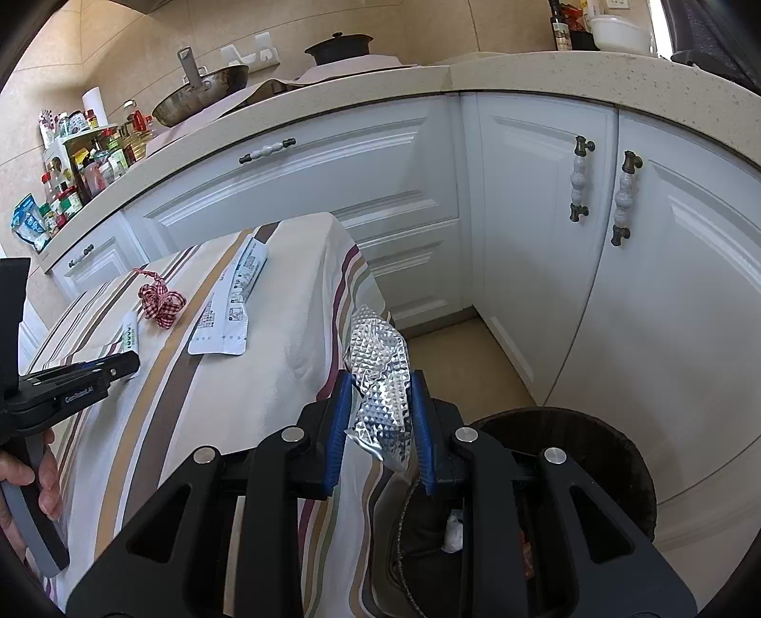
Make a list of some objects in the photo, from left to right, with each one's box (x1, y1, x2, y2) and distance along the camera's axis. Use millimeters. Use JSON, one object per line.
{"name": "red checkered fabric ball", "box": [135, 269, 187, 328], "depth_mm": 202}
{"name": "metal frying pan", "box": [152, 47, 249, 127], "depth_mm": 487}
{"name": "white plastic packet", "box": [188, 234, 268, 355], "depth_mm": 177}

